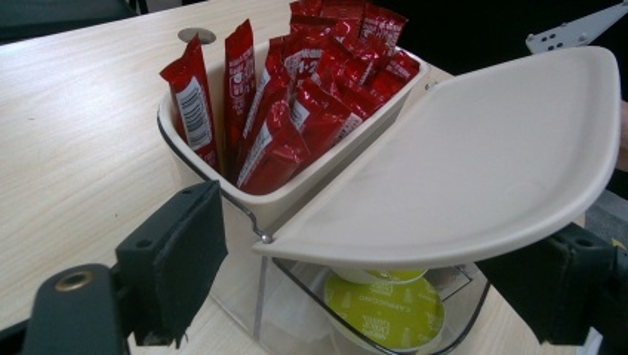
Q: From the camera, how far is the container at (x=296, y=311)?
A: Roughly 16 centimeters.
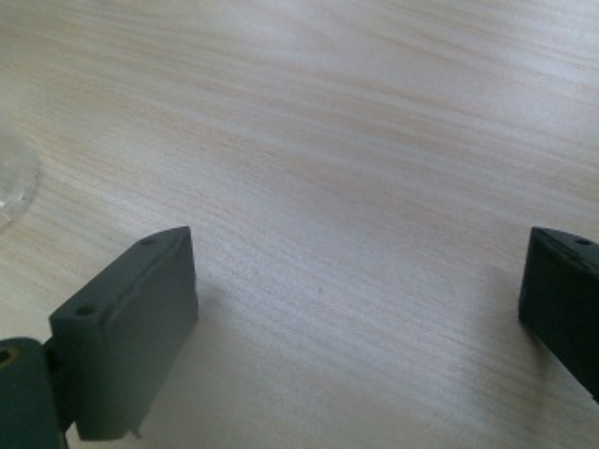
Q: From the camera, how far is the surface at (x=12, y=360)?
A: Roughly 6 centimeters.
